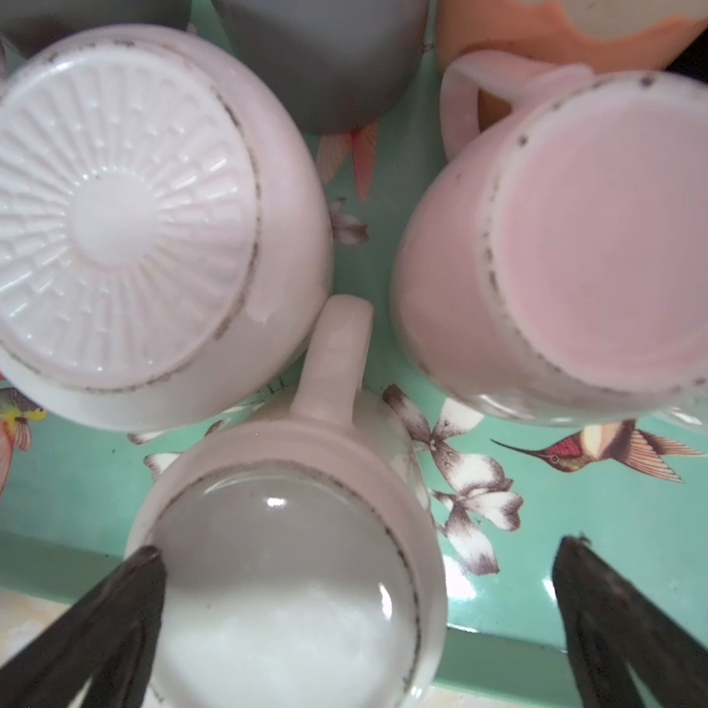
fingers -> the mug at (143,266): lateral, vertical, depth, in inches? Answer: left by 2.0; up by 2.4; forward by 1.0
